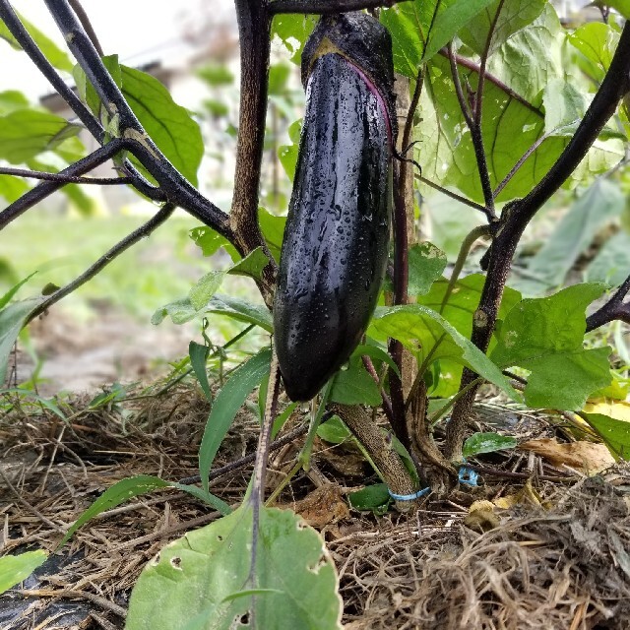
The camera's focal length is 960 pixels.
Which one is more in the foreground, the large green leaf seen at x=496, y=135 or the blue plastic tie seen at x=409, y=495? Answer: The blue plastic tie.
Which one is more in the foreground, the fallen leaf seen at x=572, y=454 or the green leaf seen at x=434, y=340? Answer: The green leaf.
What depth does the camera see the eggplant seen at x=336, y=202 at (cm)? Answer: 46.3 centimeters.
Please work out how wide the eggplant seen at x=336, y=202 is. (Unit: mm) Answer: 48 millimeters.
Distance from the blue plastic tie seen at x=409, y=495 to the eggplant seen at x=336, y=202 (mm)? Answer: 176 millimeters.
